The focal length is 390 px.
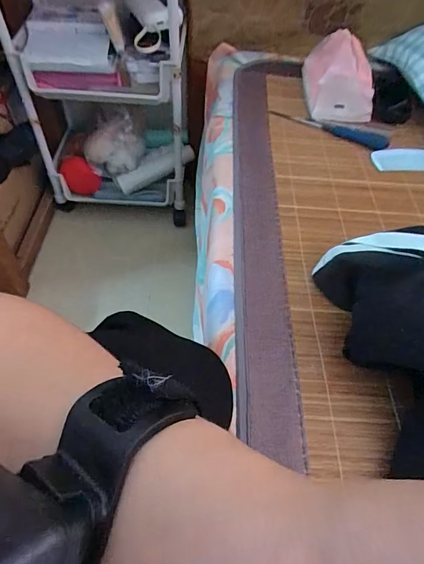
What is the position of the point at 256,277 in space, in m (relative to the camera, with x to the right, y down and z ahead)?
(0.048, -0.005, 0.413)

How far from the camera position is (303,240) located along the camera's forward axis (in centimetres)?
46.1

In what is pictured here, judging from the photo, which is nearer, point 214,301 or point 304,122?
point 214,301

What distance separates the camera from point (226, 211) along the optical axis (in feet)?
1.555

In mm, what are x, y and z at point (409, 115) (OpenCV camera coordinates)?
(310, -261, 610)

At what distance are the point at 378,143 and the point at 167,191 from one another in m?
0.460

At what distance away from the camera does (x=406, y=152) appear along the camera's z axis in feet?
1.908

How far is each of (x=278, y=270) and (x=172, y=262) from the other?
0.516 m

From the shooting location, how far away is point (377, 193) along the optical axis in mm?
518

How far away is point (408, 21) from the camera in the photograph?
721 millimetres

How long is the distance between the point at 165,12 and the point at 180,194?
1.132ft

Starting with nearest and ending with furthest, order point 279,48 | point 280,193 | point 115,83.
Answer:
point 280,193 → point 115,83 → point 279,48

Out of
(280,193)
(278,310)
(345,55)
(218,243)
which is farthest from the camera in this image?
(345,55)

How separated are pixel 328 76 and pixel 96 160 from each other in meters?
0.485

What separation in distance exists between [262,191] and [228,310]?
188 millimetres

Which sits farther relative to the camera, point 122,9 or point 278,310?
point 122,9

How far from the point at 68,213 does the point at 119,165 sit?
179 millimetres

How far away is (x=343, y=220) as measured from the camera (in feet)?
1.597

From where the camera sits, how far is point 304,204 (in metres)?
0.500

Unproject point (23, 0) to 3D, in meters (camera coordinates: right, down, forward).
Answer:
(-0.336, -0.500, 0.691)

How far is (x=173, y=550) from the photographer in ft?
0.335

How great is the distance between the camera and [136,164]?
85.1 centimetres

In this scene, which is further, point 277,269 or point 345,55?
point 345,55
